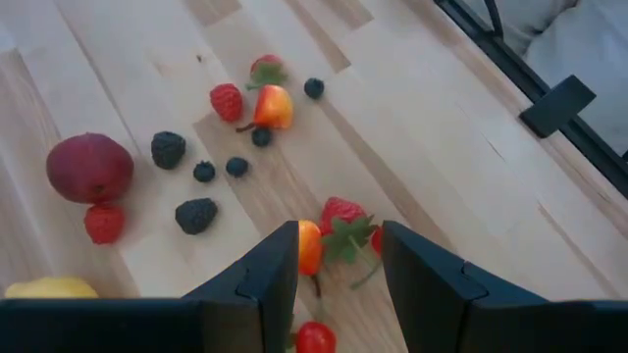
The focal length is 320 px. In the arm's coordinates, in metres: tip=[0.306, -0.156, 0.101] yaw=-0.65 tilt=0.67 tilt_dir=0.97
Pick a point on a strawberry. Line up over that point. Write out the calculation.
Strawberry: at (342, 215)
Where the gripper would land: (339, 257)
Offset right in the image: about 0.002 m
Offset up in the image: about 0.024 m
Image right, in the arm's axes = (cos(yaw), sin(yaw)) = (cos(-0.65), sin(-0.65)) = (0.796, -0.605)
Image up, in the arm's axes = (-sin(yaw), cos(yaw)) = (0.605, 0.796)
Move = offset right * image right + offset up * image up = 0.002 * (0.796, -0.605) + 0.024 * (0.605, 0.796) = (0.016, 0.018) m
New position = tip + move = (0.306, -0.156) + (0.016, 0.018) = (0.322, -0.138) m
Length of the move = sqrt(0.016^2 + 0.018^2) = 0.024 m
Lined up before moving (within 0.02 m)? 0.024 >= 0.02, so no
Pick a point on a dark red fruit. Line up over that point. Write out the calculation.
Dark red fruit: at (89, 167)
Where the gripper would land: (339, 257)
Offset right in the image: about -0.152 m
Offset up in the image: about 0.053 m
Image right, in the arm's axes = (cos(yaw), sin(yaw)) = (cos(-0.65), sin(-0.65)) = (0.796, -0.605)
Image up, in the arm's axes = (-sin(yaw), cos(yaw)) = (0.605, 0.796)
Move = offset right * image right + offset up * image up = -0.152 * (0.796, -0.605) + 0.053 * (0.605, 0.796) = (-0.089, 0.134) m
New position = tip + move = (0.306, -0.156) + (-0.089, 0.134) = (0.217, -0.022) m
Length of the move = sqrt((-0.089)^2 + 0.134^2) = 0.161 m
Lined up before moving (within 0.02 m)? 0.161 >= 0.02, so no
